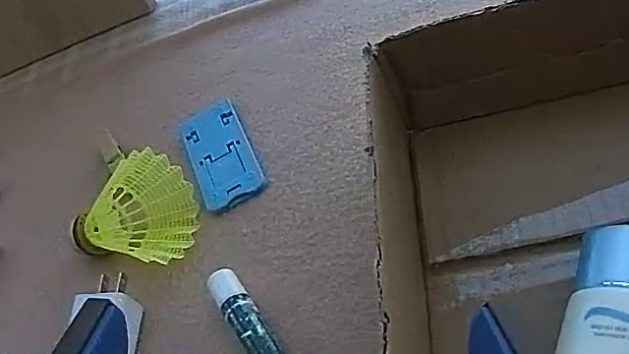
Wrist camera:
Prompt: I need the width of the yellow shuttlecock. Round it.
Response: 6 cm

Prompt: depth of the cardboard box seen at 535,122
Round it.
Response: 28 cm

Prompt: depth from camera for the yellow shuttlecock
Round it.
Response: 31 cm

